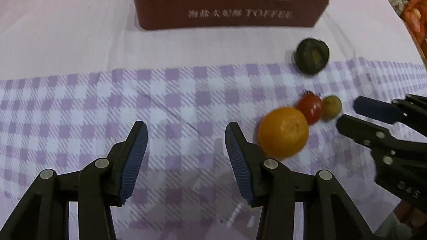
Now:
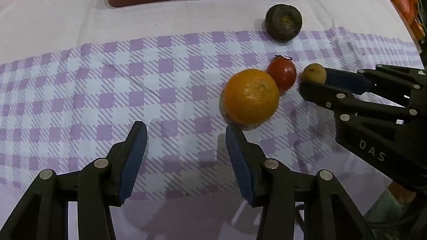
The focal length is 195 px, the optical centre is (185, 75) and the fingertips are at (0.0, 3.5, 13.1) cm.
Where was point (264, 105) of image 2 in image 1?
[297, 142]
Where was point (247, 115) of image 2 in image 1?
[281, 151]
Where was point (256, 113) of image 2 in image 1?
[289, 149]
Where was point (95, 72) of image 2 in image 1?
[129, 101]
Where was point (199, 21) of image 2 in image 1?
[232, 52]
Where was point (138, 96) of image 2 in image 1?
[176, 129]
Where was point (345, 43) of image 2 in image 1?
[364, 74]
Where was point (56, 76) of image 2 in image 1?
[85, 100]
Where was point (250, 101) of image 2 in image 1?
[285, 139]
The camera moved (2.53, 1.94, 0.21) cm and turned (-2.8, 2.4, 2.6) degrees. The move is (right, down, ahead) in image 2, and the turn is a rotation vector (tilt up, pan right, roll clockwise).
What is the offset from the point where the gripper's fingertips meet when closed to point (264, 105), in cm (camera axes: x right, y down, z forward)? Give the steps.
In image 1: (297, 142)
Lens distortion: too large to triangulate
Depth by eye ≈ 12.4 cm
Right of the camera ≈ 5.5 cm
Down from the camera ≈ 2.0 cm
Offset = (right, down, depth) - fingertips = (5.5, 2.0, 12.4) - (0.0, 3.5, 13.1) = (5.5, -1.5, -0.7) cm
Between the fingers? no
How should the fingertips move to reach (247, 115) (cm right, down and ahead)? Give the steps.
In image 1: (281, 151)
Lens distortion: too large to triangulate
Depth by eye ≈ 12.6 cm
Right of the camera ≈ 4.3 cm
Down from the camera ≈ 2.7 cm
Offset = (right, down, depth) - fingertips = (4.3, 2.7, 12.6) - (0.0, 3.5, 13.1) = (4.3, -0.8, -0.5) cm
Between the fingers? maybe
